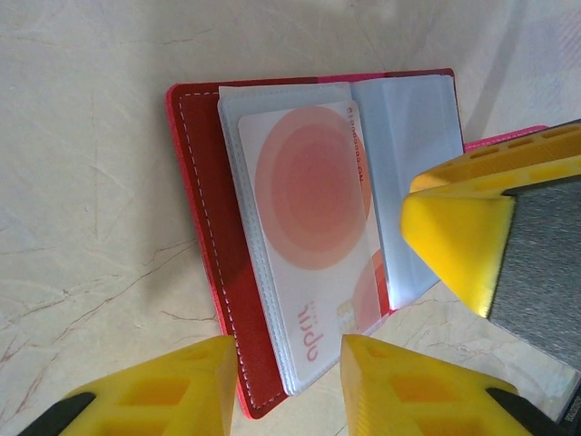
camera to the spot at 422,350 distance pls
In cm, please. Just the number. 18.3
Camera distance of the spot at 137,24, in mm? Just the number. 92
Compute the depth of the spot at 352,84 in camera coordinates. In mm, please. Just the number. 138
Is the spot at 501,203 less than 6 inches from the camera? Yes
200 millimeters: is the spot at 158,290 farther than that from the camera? No
